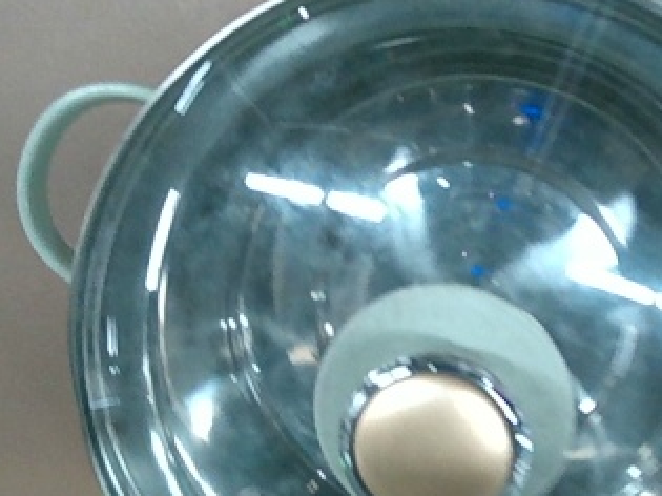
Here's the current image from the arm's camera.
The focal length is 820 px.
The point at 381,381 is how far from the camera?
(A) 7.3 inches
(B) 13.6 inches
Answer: (A) 7.3 inches
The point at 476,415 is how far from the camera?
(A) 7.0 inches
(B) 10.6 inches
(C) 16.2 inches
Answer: (A) 7.0 inches
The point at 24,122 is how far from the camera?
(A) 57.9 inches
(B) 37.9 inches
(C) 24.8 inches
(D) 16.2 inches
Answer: (D) 16.2 inches
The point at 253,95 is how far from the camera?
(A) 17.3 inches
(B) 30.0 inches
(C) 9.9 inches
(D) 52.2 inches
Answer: (C) 9.9 inches
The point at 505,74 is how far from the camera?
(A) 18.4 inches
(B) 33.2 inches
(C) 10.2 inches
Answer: (C) 10.2 inches
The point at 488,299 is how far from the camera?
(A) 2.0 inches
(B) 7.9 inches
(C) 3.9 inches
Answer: (B) 7.9 inches
